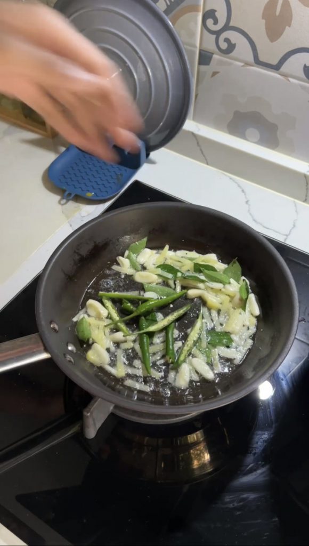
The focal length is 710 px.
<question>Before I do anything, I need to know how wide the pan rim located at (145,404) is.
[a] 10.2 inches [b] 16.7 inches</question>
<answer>[a] 10.2 inches</answer>
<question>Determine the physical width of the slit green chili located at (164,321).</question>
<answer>0.4 inches</answer>
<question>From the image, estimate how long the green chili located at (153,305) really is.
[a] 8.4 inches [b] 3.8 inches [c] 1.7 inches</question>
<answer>[b] 3.8 inches</answer>
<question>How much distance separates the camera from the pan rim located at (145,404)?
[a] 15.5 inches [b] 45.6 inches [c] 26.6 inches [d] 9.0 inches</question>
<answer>[c] 26.6 inches</answer>
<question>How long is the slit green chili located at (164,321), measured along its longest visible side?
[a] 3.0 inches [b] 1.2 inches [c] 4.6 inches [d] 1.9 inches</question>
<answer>[a] 3.0 inches</answer>
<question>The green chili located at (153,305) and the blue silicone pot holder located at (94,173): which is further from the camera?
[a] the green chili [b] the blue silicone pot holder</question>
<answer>[b] the blue silicone pot holder</answer>
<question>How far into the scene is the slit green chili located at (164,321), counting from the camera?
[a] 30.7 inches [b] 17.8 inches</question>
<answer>[a] 30.7 inches</answer>
